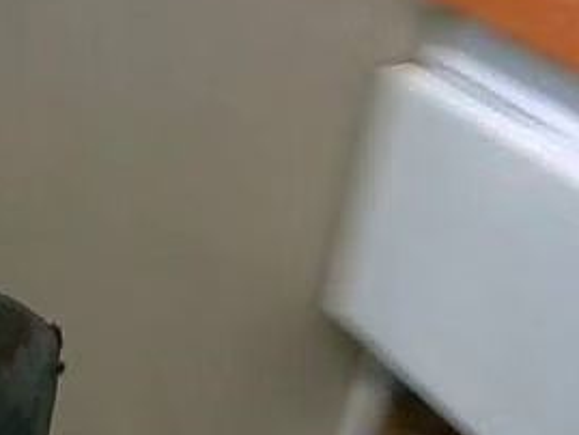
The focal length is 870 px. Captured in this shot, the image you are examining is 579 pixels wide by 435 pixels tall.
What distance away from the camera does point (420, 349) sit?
1.348 ft

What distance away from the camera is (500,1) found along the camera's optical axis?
365mm

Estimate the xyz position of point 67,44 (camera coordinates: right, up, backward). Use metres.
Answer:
(-0.081, 0.063, -0.325)

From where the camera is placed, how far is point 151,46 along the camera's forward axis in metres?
0.346

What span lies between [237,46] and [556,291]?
0.162 meters

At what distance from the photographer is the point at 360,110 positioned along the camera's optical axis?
0.419 m

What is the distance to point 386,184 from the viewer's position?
0.410 metres

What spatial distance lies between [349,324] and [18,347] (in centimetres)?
37.3

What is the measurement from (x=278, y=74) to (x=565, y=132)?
123 millimetres

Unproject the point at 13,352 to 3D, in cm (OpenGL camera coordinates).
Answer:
(-2.6, -1.3, -8.2)

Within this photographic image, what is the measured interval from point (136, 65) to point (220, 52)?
3.7 cm

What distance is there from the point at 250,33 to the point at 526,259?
145 mm

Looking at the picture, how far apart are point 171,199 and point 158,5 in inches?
3.39

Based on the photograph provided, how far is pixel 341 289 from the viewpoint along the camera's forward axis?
45.2cm

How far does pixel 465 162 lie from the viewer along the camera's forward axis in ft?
1.209

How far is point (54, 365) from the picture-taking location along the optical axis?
10.0 cm

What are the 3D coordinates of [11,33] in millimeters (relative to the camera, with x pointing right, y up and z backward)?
(-97, 64, -311)

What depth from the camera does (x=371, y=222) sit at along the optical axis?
16.68 inches
